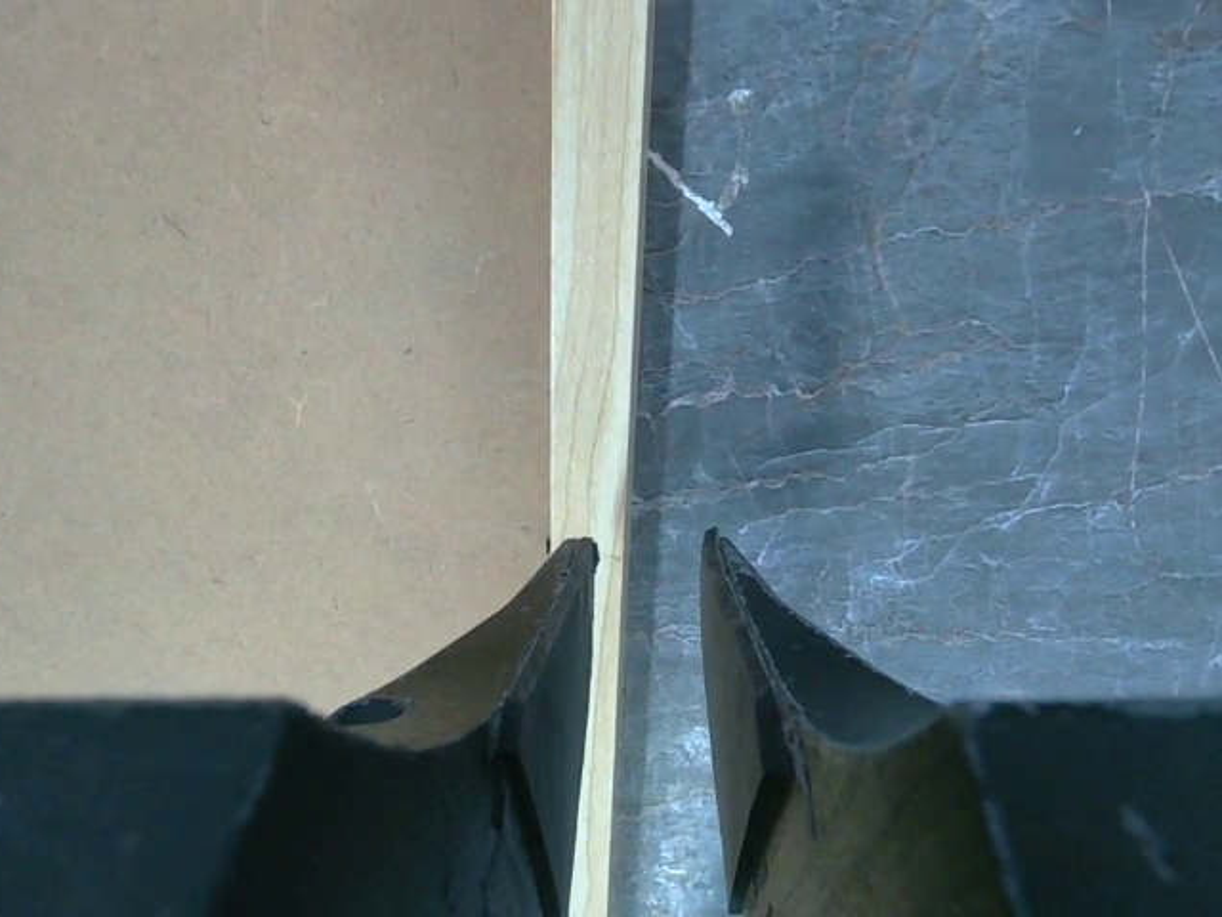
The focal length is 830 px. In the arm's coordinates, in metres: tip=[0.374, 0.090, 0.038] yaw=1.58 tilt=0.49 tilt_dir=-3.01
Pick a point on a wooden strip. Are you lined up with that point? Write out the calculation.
Wooden strip: at (600, 348)
Where the gripper would land: (656, 482)
Gap right in the picture ≈ -0.010 m
Gap up in the picture ≈ 0.033 m
Picture right, in the arm's axes = (cos(yaw), sin(yaw)) = (cos(1.58), sin(1.58)) = (-0.009, 1.000)
Picture up, in the arm's axes = (-sin(yaw), cos(yaw)) = (-1.000, -0.009)
Move = gap right · picture right + gap up · picture up = -0.010 · (-0.009, 1.000) + 0.033 · (-1.000, -0.009) = (-0.033, -0.010) m
Target = tip + move = (0.374, 0.090) + (-0.033, -0.010) = (0.341, 0.080) m
Length of the move = √((-0.033)² + (-0.010)²) = 0.034 m
Lined up (within 0.02 m)? 0.034 ≥ 0.02, so no
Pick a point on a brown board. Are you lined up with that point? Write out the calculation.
Brown board: at (201, 199)
Where the gripper would land: (656, 482)
Gap right in the picture ≈ -0.084 m
Gap up in the picture ≈ 0.059 m
Picture right, in the arm's axes = (cos(yaw), sin(yaw)) = (cos(1.58), sin(1.58)) = (-0.009, 1.000)
Picture up, in the arm's axes = (-sin(yaw), cos(yaw)) = (-1.000, -0.009)
Move = gap right · picture right + gap up · picture up = -0.084 · (-0.009, 1.000) + 0.059 · (-1.000, -0.009) = (-0.058, -0.085) m
Target = tip + move = (0.374, 0.090) + (-0.058, -0.085) = (0.316, 0.005) m
Length of the move = √((-0.058)² + (-0.085)²) = 0.103 m
Lined up (within 0.02 m)? 0.103 ≥ 0.02, so no
